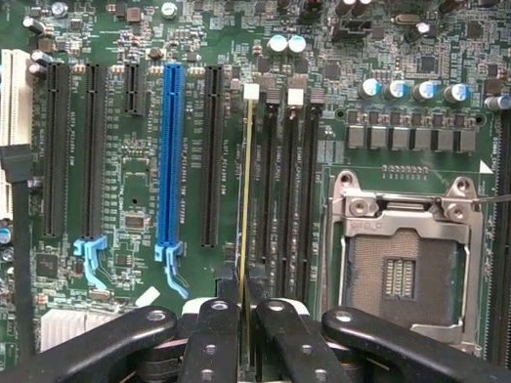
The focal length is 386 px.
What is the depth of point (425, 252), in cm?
18.7
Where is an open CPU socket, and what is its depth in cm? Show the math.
Pixel: (403, 266)
Edges: (326, 257), (479, 265)
Span in the image = √((479 − 326)² + (265 − 257)²) = 153 px
True span ≈ 7.4 cm
Distance = focal length × true span / span in the image = 386 × 7.4 / 153 = 18.7 cm
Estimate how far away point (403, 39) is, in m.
0.19
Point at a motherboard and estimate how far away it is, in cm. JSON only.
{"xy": [147, 41], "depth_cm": 19.9}
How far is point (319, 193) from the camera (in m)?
0.19
